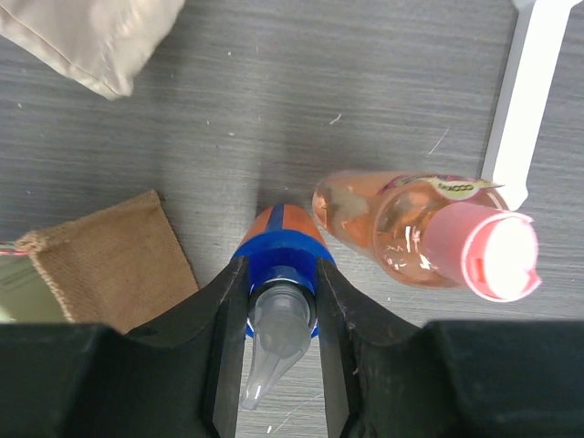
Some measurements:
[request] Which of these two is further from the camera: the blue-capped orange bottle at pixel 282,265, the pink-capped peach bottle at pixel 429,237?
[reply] the blue-capped orange bottle
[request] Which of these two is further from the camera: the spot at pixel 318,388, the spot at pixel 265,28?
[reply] the spot at pixel 318,388
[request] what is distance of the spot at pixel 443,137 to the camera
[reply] 12.2 inches
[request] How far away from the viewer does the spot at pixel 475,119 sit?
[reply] 12.1 inches
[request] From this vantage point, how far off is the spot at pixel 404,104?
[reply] 11.9 inches
